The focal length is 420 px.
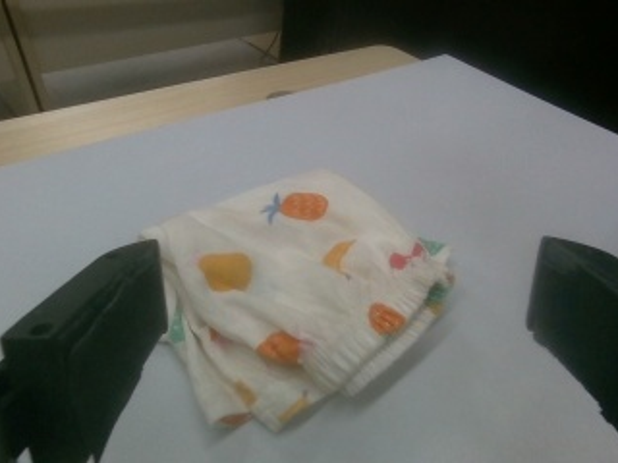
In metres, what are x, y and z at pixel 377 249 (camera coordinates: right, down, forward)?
(0.040, 0.011, 0.243)

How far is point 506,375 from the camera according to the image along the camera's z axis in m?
0.218

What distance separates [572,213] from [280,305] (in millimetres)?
258

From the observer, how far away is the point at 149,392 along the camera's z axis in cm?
18.9

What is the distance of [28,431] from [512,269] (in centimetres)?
27.8

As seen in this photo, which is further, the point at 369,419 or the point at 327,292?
the point at 327,292

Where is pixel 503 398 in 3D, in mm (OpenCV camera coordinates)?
(97, 83, 209)

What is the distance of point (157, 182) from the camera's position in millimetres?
293

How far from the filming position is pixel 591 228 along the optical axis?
12.58 inches

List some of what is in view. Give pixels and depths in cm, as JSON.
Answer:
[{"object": "cloth", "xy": [308, 290], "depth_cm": 22.1}]

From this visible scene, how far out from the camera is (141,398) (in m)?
0.186

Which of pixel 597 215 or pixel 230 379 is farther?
pixel 597 215

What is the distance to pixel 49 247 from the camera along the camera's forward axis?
0.240 metres

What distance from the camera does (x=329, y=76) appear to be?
0.505 meters

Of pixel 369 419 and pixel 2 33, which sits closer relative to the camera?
pixel 369 419

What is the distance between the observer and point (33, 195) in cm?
26.8

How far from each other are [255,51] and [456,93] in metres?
1.713

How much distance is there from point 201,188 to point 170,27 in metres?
1.318
